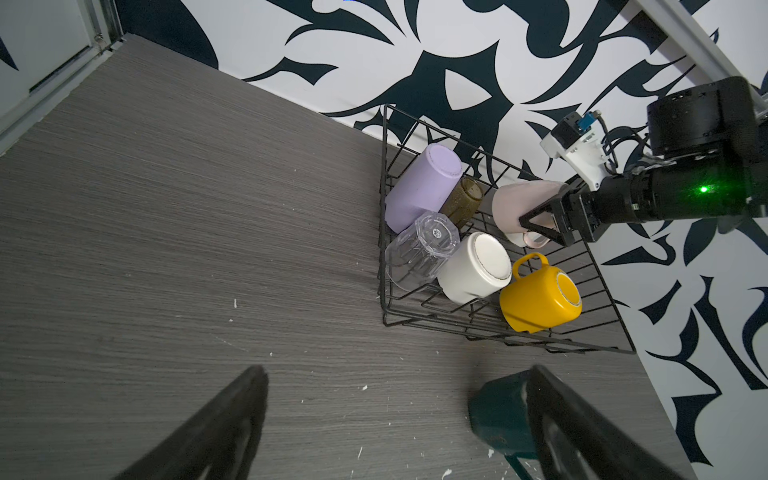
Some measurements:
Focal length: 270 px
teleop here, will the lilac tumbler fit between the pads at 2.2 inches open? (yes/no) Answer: No.
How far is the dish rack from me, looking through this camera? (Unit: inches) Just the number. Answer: 16.5
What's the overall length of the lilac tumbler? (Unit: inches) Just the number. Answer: 5.6
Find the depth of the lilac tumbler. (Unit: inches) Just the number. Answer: 14.4
